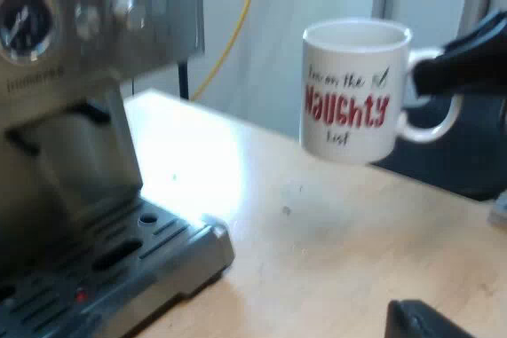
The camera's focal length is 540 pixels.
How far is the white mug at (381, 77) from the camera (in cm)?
42.8
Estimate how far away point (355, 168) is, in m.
0.73
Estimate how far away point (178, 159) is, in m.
0.75
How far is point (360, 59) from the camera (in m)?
0.38
